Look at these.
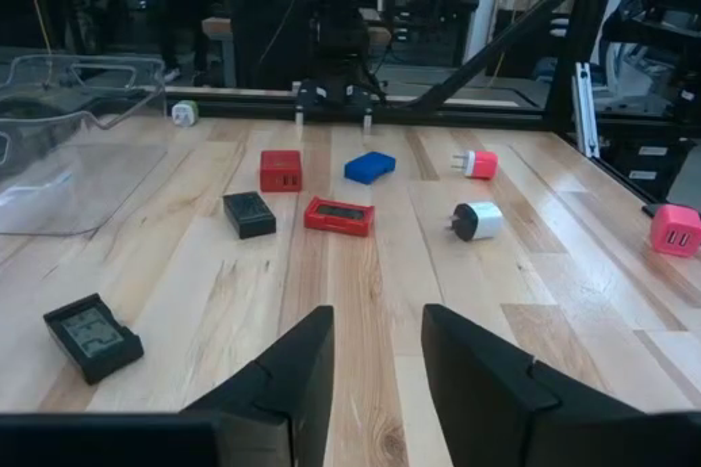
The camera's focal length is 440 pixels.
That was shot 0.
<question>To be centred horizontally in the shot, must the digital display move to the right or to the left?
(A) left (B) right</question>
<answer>B</answer>
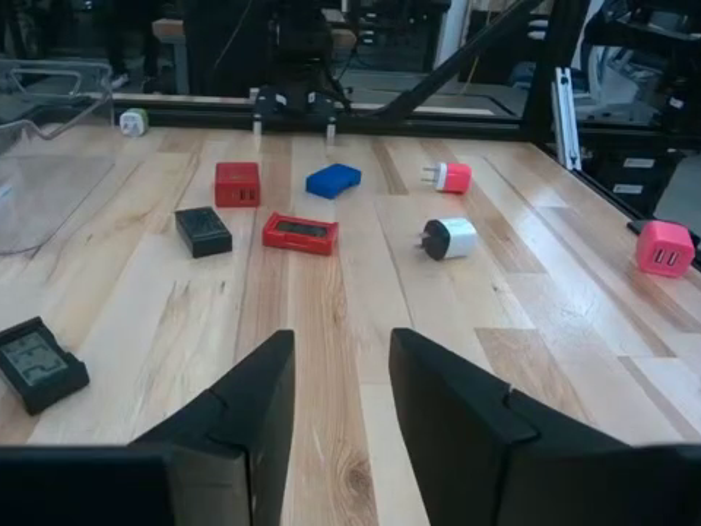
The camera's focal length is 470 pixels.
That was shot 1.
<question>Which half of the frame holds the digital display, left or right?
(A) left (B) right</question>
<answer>A</answer>
